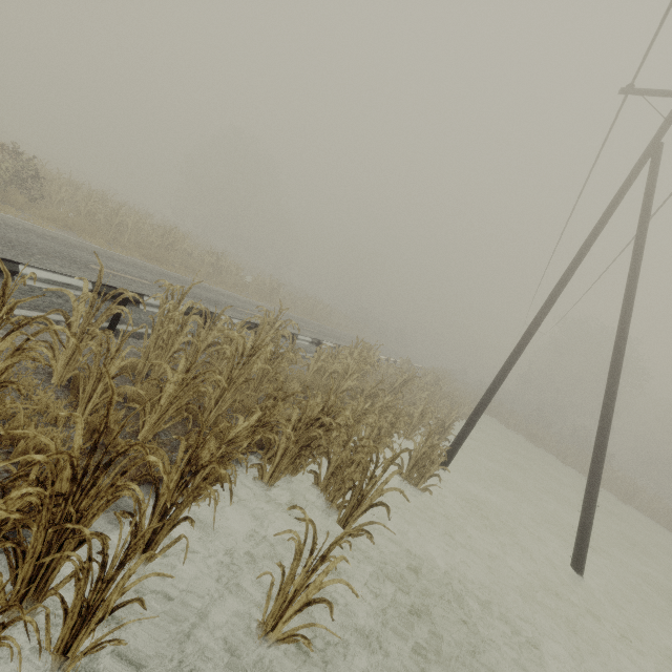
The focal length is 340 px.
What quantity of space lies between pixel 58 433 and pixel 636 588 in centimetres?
1619

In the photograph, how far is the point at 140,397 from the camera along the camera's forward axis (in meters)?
4.76

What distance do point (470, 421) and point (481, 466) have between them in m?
7.03

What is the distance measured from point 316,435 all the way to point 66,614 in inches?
140

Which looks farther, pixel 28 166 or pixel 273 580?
pixel 28 166

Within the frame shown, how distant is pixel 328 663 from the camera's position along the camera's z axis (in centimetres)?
349

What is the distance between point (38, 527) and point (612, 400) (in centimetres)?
1090

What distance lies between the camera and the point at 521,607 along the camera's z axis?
634cm

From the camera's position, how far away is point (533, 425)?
31.3 m

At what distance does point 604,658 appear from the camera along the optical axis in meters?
6.21

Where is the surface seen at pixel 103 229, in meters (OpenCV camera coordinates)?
(-10.97, -5.03, 15.84)

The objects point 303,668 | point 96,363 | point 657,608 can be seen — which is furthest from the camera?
point 657,608

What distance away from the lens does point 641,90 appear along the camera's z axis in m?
9.38

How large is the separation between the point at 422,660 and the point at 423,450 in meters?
3.97

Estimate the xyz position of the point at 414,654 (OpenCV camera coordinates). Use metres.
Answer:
(0.96, 3.92, 4.14)

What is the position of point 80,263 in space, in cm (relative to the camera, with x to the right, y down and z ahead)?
(-679, -194, 892)

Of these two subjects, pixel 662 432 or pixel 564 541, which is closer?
pixel 564 541

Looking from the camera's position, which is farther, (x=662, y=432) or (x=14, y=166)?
(x=662, y=432)

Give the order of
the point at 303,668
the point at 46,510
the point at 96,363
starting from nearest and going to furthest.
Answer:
the point at 46,510, the point at 303,668, the point at 96,363

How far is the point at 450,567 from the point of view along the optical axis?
631cm

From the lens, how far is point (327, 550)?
3.02 metres
